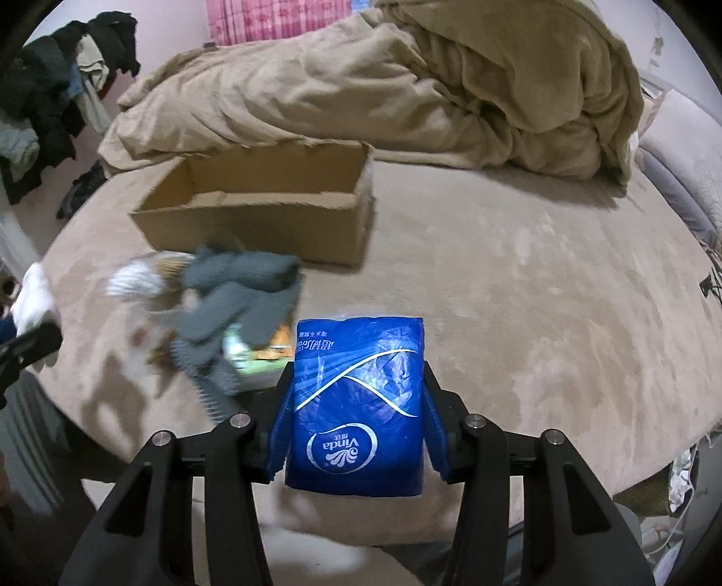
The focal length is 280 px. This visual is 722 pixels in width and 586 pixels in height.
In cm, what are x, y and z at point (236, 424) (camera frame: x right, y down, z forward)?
(-3.6, 3.8, 7.1)

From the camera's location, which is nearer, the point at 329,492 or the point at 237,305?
the point at 329,492

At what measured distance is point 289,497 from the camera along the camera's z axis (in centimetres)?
14.8

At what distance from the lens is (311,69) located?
0.310 m

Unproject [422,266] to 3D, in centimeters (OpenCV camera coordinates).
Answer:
(5.9, -2.6, 24.8)

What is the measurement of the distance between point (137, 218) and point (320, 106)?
28.5 cm

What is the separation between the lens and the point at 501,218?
0.296 m

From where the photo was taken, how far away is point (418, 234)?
0.277m

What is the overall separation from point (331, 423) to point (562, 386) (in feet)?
0.660

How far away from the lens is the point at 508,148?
1.150 ft

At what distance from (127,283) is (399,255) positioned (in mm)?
249

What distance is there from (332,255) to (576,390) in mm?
246

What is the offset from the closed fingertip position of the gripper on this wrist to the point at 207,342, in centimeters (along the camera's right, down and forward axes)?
(-9.7, -0.6, 2.9)

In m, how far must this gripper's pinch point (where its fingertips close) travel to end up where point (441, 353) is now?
0.094

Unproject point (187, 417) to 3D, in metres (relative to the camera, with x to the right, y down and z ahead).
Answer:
(-0.133, 0.096, 0.174)

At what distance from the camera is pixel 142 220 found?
0.725ft

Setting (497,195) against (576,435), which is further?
(497,195)

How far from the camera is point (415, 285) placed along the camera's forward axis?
0.235 m

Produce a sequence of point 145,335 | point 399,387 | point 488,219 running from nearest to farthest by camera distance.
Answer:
point 399,387 → point 145,335 → point 488,219

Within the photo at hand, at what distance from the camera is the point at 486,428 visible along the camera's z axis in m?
0.068

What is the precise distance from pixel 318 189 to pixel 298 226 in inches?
4.72

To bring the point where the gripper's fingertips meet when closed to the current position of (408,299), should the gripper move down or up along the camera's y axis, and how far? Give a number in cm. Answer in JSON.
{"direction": "up", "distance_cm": 3.4}

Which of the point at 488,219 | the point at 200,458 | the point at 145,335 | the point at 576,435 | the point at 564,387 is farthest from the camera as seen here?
the point at 488,219

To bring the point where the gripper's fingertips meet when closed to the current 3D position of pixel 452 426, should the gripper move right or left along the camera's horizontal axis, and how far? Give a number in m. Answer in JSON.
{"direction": "right", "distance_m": 0.027}

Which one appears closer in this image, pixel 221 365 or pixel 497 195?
pixel 221 365

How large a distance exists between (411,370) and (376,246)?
0.185 meters

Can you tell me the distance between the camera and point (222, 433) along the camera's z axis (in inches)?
2.61
